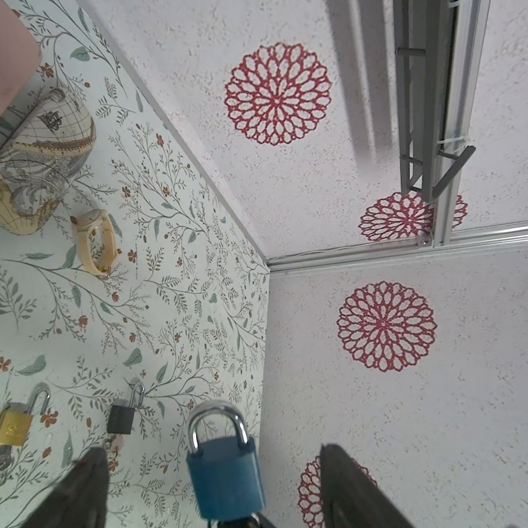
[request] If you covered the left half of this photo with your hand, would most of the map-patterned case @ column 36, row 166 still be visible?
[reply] No
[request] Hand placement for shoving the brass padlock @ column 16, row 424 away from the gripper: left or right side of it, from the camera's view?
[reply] Right
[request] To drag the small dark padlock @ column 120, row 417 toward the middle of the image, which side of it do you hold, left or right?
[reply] Right
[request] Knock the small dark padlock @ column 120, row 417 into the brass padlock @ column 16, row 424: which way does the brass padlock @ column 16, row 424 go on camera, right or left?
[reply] Left
